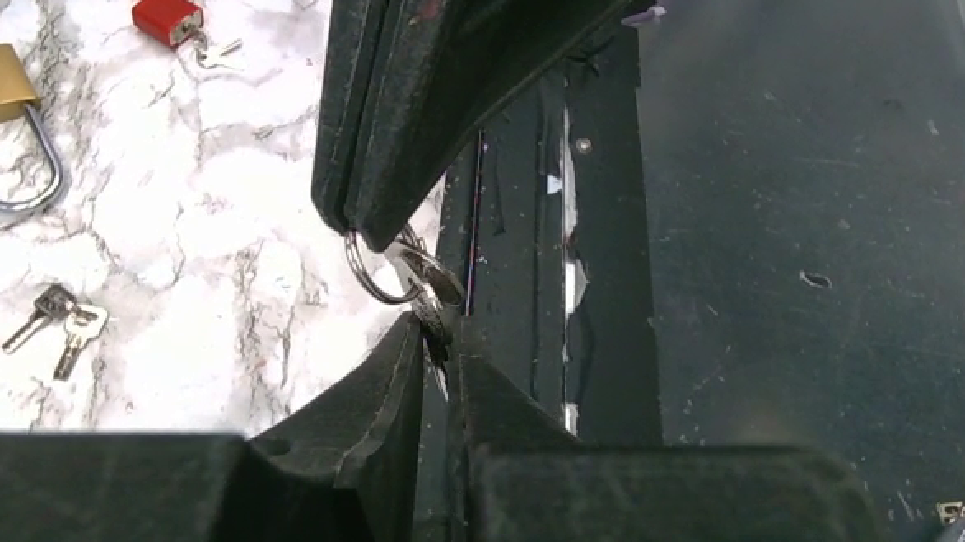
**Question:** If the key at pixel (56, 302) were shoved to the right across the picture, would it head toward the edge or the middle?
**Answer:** the middle

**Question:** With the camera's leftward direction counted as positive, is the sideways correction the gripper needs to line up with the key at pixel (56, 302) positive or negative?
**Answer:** positive

